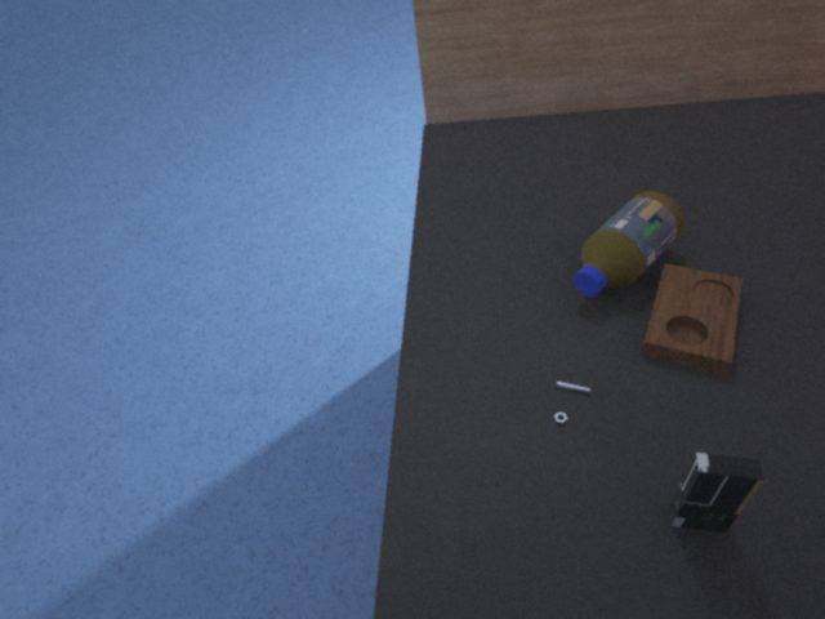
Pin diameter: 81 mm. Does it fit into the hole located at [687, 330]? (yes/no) no
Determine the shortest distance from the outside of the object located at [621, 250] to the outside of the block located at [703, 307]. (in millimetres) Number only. 9
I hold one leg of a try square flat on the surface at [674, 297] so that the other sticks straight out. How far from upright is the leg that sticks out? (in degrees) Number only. 0
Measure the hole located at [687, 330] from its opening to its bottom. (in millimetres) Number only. 14
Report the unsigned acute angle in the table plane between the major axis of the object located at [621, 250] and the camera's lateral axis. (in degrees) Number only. 45
